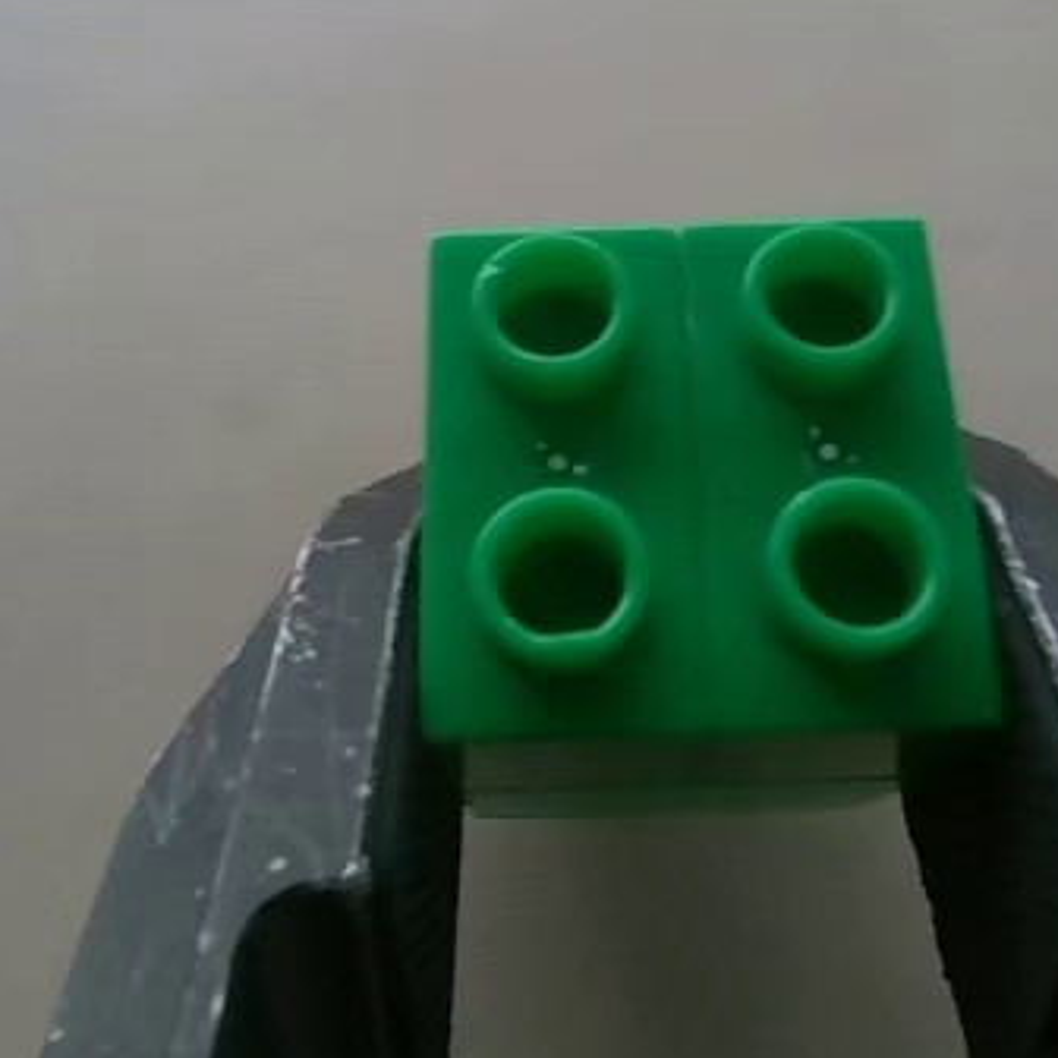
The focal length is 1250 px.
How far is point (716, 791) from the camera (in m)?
0.083
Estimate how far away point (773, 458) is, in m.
0.070
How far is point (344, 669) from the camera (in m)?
0.065
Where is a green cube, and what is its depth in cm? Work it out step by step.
Location: (706, 587)
Endpoints: (424, 527), (972, 506)
Span in pixels = sqrt((972 - 424)^2 + (527 - 506)^2) = 548 px
Physical span: about 3.1 cm
Distance from the camera = focal length * physical span / span in pixels = 1250 * 3.1 / 548 = 7.1 cm
